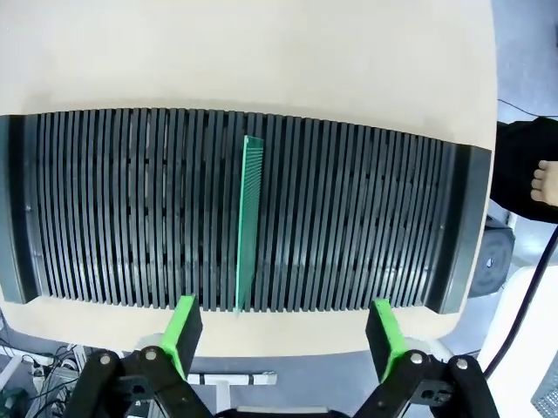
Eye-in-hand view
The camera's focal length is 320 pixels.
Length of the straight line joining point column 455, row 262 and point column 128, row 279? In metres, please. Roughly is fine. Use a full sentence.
The 3D distance between point column 455, row 262 and point column 128, row 279 comes to 0.32 m.
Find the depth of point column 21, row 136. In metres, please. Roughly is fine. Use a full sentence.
Point column 21, row 136 is at a depth of 0.20 m.
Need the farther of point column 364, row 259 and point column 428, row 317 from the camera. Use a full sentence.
Of point column 364, row 259 and point column 428, row 317, the more distant from the viewpoint is point column 428, row 317.
